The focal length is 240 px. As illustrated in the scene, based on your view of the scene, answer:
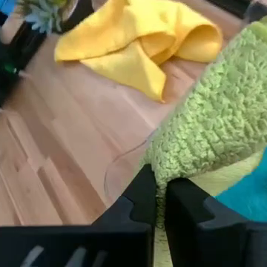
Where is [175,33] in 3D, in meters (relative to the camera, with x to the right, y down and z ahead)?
(0.054, -0.130, 0.310)

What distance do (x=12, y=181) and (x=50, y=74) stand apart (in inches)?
9.06

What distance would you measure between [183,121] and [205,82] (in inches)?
0.67

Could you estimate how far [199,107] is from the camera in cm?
9.1

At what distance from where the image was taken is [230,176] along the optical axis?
0.123 m

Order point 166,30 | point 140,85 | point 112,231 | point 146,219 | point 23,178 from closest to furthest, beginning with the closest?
point 112,231, point 146,219, point 166,30, point 140,85, point 23,178

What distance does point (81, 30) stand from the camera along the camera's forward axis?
16.26 inches

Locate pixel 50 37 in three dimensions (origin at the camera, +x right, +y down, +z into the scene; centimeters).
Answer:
(-17.4, -20.2, 50.6)

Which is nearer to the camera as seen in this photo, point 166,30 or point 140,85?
point 166,30

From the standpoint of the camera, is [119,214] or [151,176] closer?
[119,214]

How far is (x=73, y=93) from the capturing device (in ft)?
1.446

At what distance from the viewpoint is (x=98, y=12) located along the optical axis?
399 millimetres

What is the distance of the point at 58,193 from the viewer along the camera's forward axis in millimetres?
416

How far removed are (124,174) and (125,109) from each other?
10.0cm

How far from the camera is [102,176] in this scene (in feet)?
1.233

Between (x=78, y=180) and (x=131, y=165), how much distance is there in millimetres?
104

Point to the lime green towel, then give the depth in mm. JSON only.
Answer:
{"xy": [156, 172], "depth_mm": 94}

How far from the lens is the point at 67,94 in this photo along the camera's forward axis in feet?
1.473
